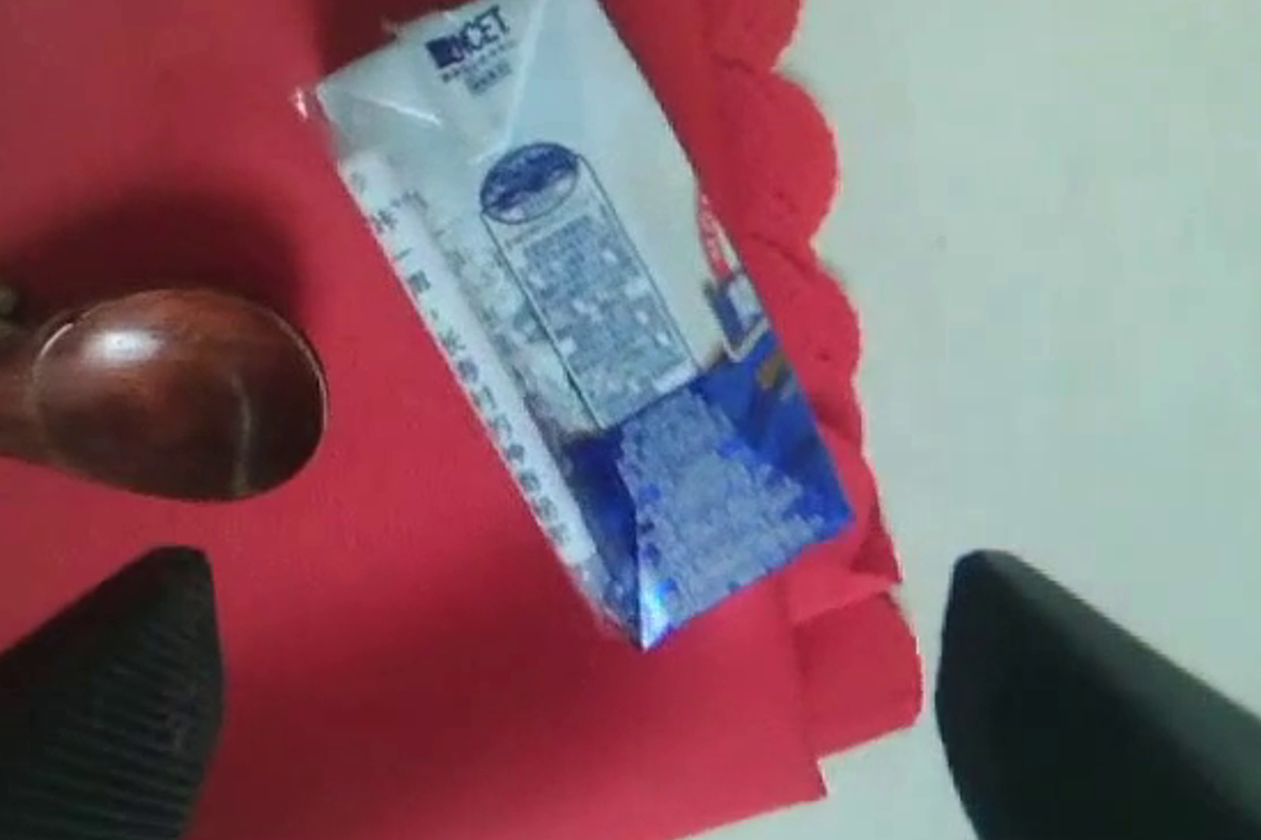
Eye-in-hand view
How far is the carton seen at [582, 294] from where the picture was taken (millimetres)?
about 168 mm
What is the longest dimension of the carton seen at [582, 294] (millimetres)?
about 102 mm
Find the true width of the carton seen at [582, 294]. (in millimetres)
about 50 mm
